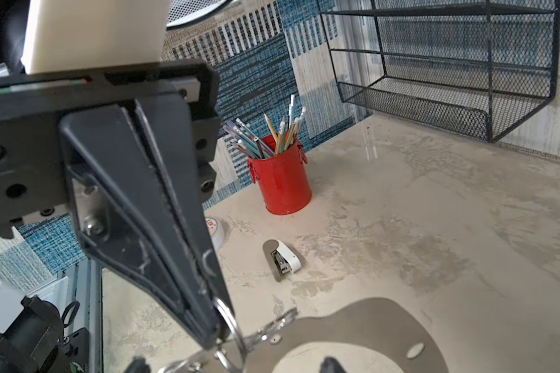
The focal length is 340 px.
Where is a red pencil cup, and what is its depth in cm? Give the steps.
Position in the image: (278, 172)
Edges: (260, 189), (305, 172)
Span in pixels = √((305 - 260)² + (189 - 172)²) = 48 px
Actual span ≈ 8.5 cm
Depth = focal length · actual span / span in pixels = 340 · 8.5 / 48 = 60.2 cm
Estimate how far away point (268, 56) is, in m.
0.747
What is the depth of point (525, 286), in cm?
36.7
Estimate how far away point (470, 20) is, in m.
0.541
